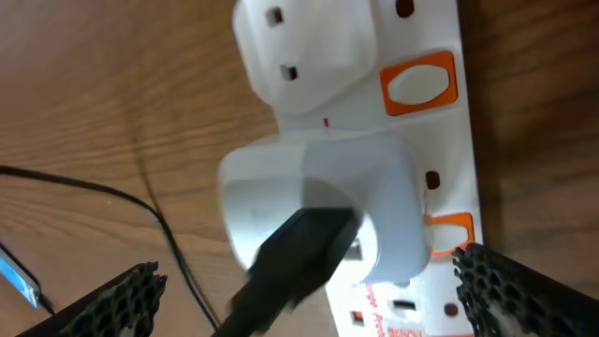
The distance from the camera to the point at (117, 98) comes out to 0.198 m.
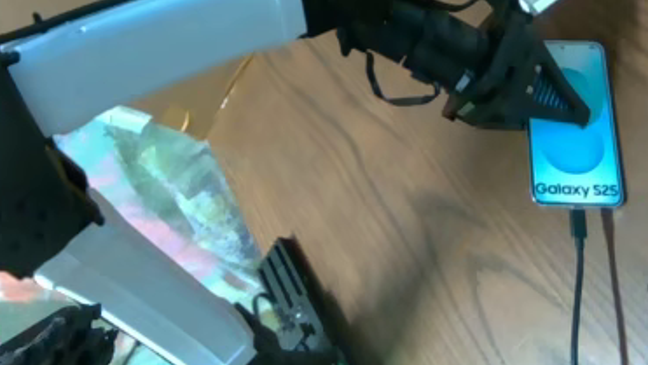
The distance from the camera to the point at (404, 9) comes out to 0.404 m.
